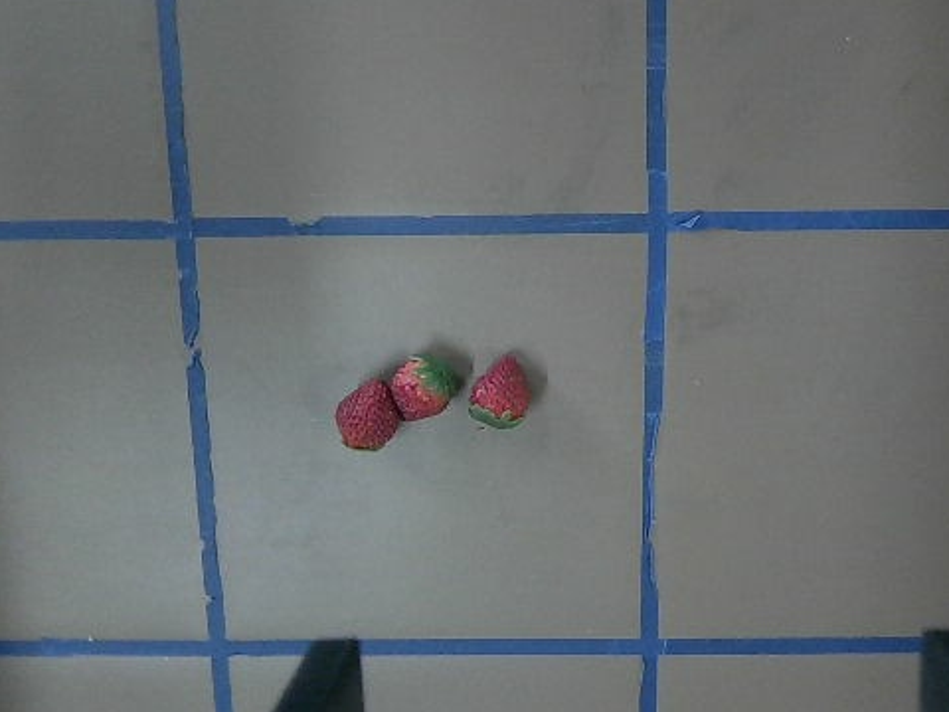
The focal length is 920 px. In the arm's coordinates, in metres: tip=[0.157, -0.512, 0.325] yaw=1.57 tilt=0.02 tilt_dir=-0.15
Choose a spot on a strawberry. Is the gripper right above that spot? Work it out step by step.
Strawberry: pixel (499, 396)
Going straight down, the gripper lands at: (597, 356)
Offset right in the image ≈ -0.050 m
Offset up in the image ≈ -0.015 m
Image right, in the arm's axes = (cos(yaw), sin(yaw)) = (cos(1.57), sin(1.57)) = (0.001, 1.000)
Image up, in the arm's axes = (-sin(yaw), cos(yaw)) = (-1.000, 0.001)
Move = offset right * image right + offset up * image up = -0.050 * (0.001, 1.000) + (-0.015) * (-1.000, 0.001) = (0.015, -0.050) m
New position = tip + move = (0.157, -0.512) + (0.015, -0.050) = (0.172, -0.562) m
Length of the move = sqrt(0.015^2 + (-0.050)^2) = 0.052 m
Lined up (within 0.02 m)? 0.052 >= 0.02, so no
